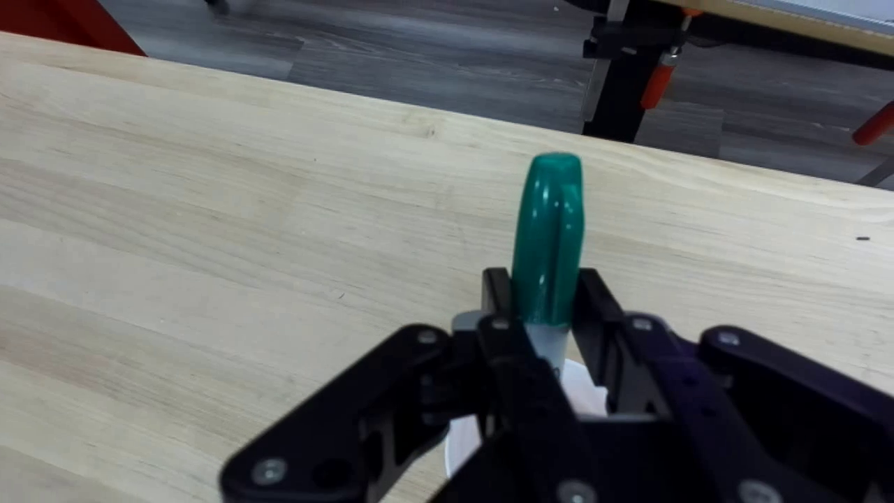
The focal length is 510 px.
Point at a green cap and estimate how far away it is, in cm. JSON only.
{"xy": [550, 214], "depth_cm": 15.0}
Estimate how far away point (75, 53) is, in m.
0.405
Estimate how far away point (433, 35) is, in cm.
149.1
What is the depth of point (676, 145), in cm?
129.4
